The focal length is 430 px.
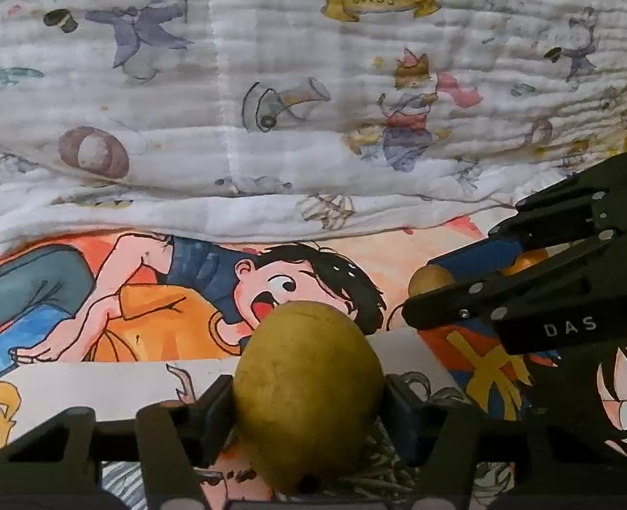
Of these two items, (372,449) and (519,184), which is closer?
(372,449)

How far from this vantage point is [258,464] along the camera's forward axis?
127mm

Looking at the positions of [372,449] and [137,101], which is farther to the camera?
[137,101]

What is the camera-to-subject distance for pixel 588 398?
0.18 meters

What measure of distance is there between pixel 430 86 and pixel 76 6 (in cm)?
20.0

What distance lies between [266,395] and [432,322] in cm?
10.1

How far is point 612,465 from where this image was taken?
61 millimetres

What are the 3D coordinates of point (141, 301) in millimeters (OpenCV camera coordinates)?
(-85, 22, 198)

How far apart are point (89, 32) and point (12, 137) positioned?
0.229ft

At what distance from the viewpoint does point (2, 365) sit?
15.2 centimetres

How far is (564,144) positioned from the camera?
0.33 metres

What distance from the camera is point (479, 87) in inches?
9.93

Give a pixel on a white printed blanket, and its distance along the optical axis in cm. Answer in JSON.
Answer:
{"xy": [245, 82], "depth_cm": 20.2}

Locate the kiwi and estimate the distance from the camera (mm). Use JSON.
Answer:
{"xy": [429, 278], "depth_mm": 219}

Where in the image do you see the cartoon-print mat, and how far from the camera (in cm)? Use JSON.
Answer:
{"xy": [72, 318], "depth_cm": 18.0}

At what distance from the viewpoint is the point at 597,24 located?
0.817ft

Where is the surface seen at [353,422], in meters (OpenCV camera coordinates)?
(0.013, 0.052, 0.127)

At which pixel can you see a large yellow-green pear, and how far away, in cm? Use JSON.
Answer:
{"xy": [308, 394], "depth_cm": 12.4}

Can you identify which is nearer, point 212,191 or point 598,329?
point 598,329

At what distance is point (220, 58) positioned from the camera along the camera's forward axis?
7.49 inches

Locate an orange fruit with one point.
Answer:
[524, 261]

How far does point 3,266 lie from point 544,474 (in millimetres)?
247
